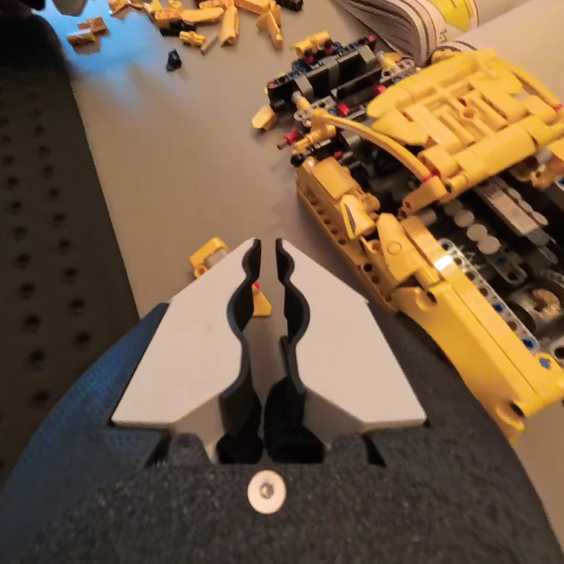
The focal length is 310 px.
**Question:** what depth is the spot at <355, 172> at
**Answer:** 16.7 centimetres

**Question:** What is the depth separation between the spot at <318, 350> and the spot at <485, 229>, the farther of the two?
**Answer:** 6.5 centimetres

**Question:** i need the depth for the spot at <466, 313>
**Answer:** 12.7 centimetres

**Question:** Give the depth of the spot at <492, 402> relative to the camera.
**Answer:** 12.1 centimetres

**Question:** From the camera's point of view, is the spot at <185, 377> more than 10 centimetres away? Reply YES or NO.
**Answer:** NO

**Question:** Is the gap between the camera and the spot at <371, 286> smaller than 10 centimetres? Reply YES or NO.
**Answer:** NO

**Question:** How long would a straight line from the spot at <185, 377> to the spot at <492, 402> be?
**Answer:** 11.5 centimetres

